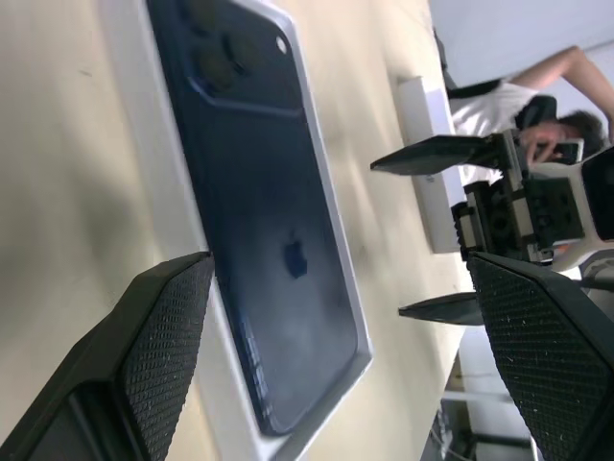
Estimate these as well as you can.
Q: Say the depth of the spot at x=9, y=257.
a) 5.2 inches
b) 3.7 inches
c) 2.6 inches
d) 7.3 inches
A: b
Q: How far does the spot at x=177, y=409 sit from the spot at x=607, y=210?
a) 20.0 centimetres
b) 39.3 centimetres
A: a
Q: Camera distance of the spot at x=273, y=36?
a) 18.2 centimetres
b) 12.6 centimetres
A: a
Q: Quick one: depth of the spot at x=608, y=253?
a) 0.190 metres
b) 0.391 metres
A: a
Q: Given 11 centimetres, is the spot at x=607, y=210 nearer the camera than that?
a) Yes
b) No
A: b
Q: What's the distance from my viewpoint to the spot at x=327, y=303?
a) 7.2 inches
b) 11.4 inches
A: a
